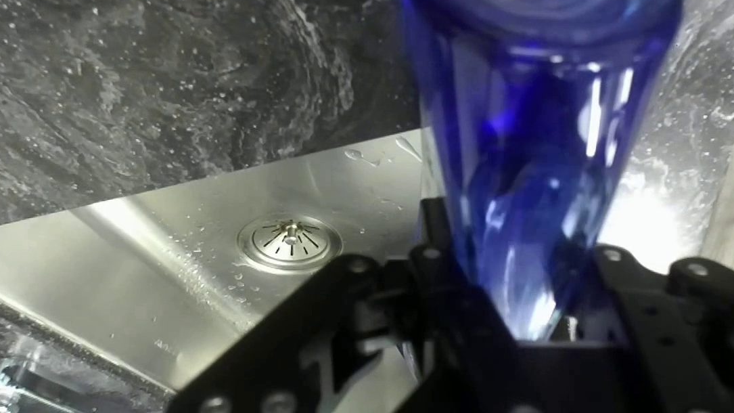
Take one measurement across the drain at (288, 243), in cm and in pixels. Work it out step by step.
True span ≈ 11.1 cm
Opposite edges: (238, 243), (340, 243)
Span in pixels = 340 - 238 = 102 px
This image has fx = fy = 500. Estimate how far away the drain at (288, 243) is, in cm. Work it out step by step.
Depth = focal length · true span / span in pixels = 500 · 11.1 / 102 = 54.4 cm
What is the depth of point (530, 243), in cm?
14.2
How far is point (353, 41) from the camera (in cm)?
20.1
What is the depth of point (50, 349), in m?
0.409
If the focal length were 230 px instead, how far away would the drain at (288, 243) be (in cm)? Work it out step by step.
Depth = focal length · true span / span in pixels = 230 · 11.1 / 102 = 25.0 cm
